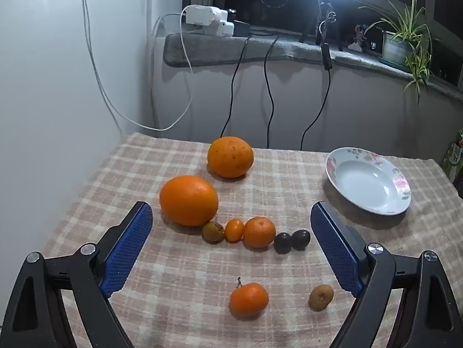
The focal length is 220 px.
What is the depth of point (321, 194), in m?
0.33
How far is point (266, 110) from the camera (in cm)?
58.2
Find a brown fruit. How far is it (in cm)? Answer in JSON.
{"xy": [321, 296], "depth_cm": 16.6}
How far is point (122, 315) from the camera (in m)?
0.15
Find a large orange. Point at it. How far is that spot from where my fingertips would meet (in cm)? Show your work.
Where the fingertips would meet: pixel (231, 200), depth: about 13.1 cm
Large orange: pixel (187, 198), depth: about 24.0 cm
Forward = object depth - fingertip depth = 24.0 - 13.1 = 10.9 cm
Right of the fingertips: about -5.0 cm
Down from the fingertips: about 2.8 cm
Total distance = sqrt(forward^2 + right^2 + down^2) = sqrt(10.9^2 + (-5.0)^2 + 2.8^2) = 12.3 cm
